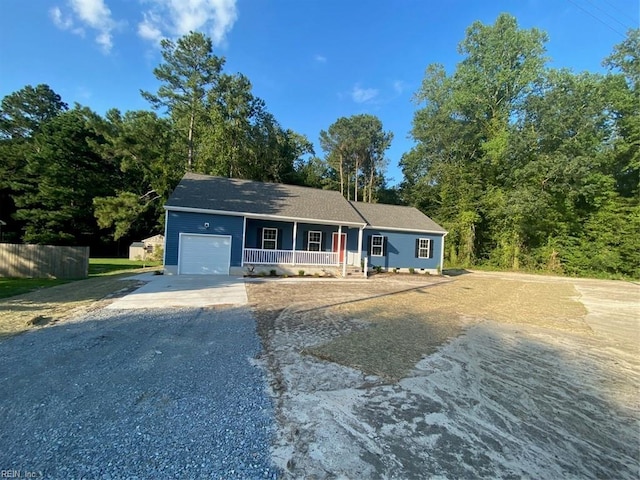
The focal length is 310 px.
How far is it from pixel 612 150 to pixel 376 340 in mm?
29365

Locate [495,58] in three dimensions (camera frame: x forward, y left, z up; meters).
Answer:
(26.73, -15.09, 15.61)

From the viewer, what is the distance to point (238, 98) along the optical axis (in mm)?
27047

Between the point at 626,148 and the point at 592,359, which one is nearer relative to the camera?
the point at 592,359

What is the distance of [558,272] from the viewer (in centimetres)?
2306

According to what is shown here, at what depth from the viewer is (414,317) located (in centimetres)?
722

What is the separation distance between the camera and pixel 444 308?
8531 mm

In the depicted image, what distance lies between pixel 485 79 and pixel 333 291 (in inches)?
1040

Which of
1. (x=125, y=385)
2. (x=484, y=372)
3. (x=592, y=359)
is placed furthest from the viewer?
(x=592, y=359)

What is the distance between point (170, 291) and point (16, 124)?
120ft

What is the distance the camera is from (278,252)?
49.8ft

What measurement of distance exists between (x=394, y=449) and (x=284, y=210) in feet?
45.1

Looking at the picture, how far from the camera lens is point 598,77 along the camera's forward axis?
81.4ft

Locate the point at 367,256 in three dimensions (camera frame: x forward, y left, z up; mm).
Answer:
(18391, -2810, -976)

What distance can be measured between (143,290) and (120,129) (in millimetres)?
21800

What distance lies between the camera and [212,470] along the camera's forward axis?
215cm

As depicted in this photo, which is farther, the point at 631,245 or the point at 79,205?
the point at 79,205

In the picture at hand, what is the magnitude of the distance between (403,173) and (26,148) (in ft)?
117

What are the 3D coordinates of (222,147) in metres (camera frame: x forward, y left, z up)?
(25.92, 8.13, 7.71)

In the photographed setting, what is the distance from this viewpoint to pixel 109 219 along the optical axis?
2075 cm

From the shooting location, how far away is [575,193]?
883 inches

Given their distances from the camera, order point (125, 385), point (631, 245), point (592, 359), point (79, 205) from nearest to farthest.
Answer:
point (125, 385), point (592, 359), point (631, 245), point (79, 205)

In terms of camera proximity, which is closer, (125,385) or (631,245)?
(125,385)
